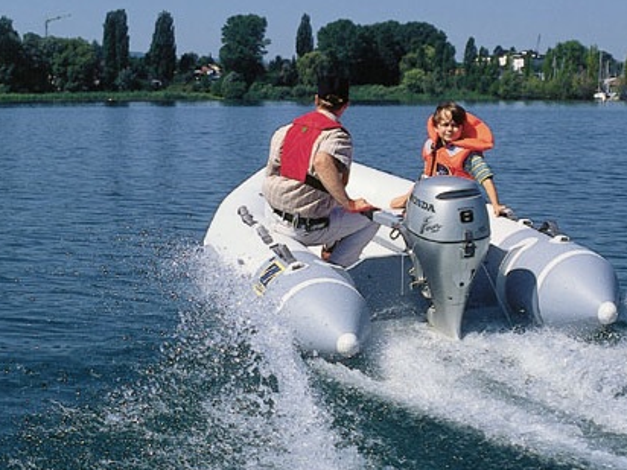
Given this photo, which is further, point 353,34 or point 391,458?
point 353,34

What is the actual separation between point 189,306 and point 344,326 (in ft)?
8.00

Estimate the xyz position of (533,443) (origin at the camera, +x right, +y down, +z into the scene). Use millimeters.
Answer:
(921, 875, 4202)

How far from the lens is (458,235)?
5.23 m

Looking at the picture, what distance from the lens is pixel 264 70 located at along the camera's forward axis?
59879 mm

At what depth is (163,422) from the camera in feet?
15.7

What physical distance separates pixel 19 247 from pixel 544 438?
269 inches

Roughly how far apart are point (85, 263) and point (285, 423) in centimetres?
474

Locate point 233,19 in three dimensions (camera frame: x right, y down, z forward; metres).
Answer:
(-4.73, -12.81, 59.92)

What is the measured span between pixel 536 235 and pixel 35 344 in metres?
3.17

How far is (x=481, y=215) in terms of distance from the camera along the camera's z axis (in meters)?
5.32

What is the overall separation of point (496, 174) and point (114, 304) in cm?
1071

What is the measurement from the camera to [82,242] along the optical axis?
10.1 m

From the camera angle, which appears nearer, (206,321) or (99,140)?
(206,321)

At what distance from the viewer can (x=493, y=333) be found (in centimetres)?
553

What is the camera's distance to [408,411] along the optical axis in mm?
4596

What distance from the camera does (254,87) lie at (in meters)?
55.5

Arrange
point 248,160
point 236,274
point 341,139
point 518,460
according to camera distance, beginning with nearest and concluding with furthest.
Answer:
point 518,460 < point 341,139 < point 236,274 < point 248,160

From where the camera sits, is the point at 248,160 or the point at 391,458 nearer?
the point at 391,458

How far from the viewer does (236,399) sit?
5.08 metres

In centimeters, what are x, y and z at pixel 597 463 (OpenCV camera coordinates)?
(114, 92, 401)

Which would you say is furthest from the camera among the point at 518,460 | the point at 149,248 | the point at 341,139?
the point at 149,248

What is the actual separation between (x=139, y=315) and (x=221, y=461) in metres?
2.86
